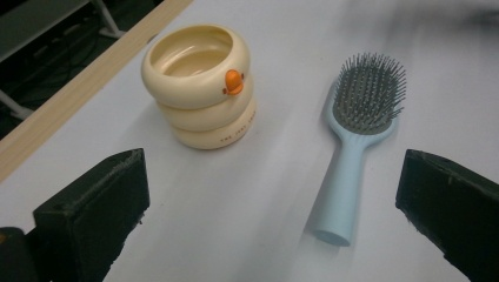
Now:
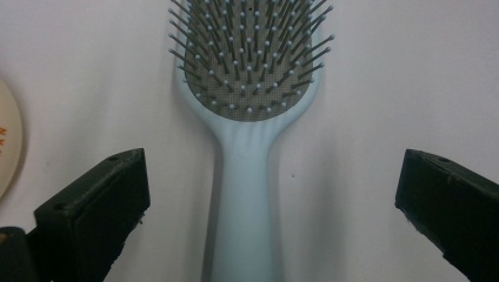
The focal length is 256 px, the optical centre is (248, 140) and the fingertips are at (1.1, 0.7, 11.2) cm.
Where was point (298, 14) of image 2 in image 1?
[390, 92]
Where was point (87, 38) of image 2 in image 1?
[285, 89]
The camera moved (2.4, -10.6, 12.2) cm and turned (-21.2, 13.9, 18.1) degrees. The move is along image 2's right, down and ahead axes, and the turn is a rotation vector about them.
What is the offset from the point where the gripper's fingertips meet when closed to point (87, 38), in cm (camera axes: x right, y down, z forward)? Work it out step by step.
Same point in image 1: (285, 89)
Lens distortion: small
Corrected for the turn = (285, 89) rotated by (21.2, -13.9, -18.1) degrees = (186, -22)
Shift in x = 186 - 87 = 99 px
Pixels from centre = 186 - 248 = -62 px
Depth = (focal length * move right - pixels from centre * move ahead) / shift = (256 * 2.4 - (-62) * 12.2) / 99 = (614.4 - (-756.4)) / 99 = 1370.8 / 99 = 13.8 cm
Right of the camera ~ -8.8 cm
Down from the camera ~ -5.6 cm
Offset = (right, down, depth) - fingertips = (-8.8, -5.6, 13.8) - (1.1, 0.7, 11.2) = (-9.9, -6.3, 2.6) cm
If I closed now, would that point be between the fingertips? no
